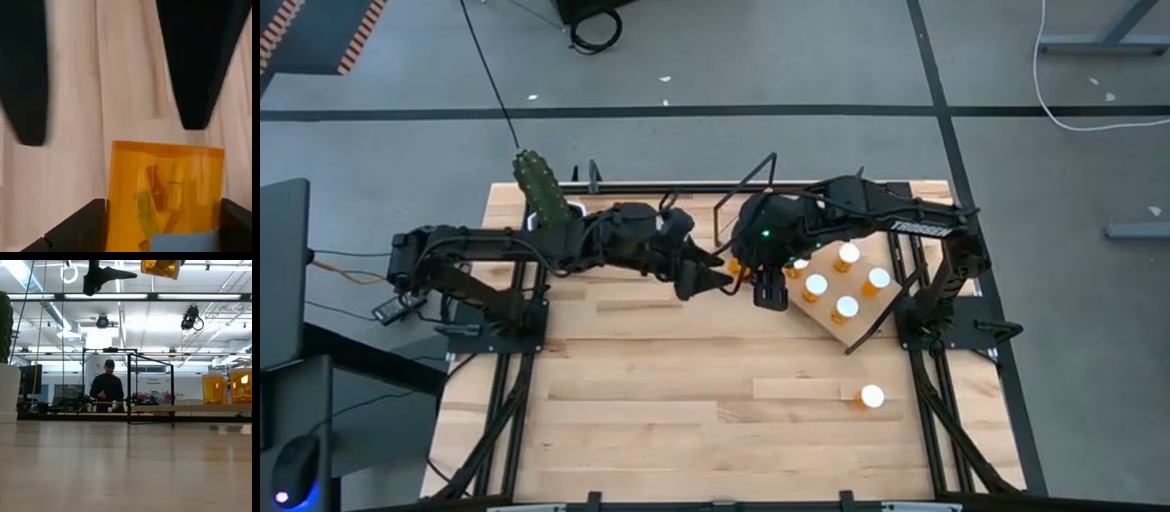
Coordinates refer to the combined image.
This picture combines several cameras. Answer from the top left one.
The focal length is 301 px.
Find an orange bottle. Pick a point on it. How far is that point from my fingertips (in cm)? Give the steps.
Where the fingertips would meet: at (163, 209), depth ~ 10.9 cm
Orange bottle: at (165, 225), depth ~ 8.6 cm
Ahead = object depth - fingertip depth = 8.6 - 10.9 = -2.3 cm
Right of the fingertips ~ -0.2 cm
Down from the fingertips ~ 0.1 cm
Straight-line distance = sqrt(ahead**2 + right**2 + down**2) = sqrt((-2.3)**2 + (-0.2)**2 + 0.1**2) = 2.3 cm
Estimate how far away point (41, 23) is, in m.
0.065
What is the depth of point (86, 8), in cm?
45.0
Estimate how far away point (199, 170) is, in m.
0.088
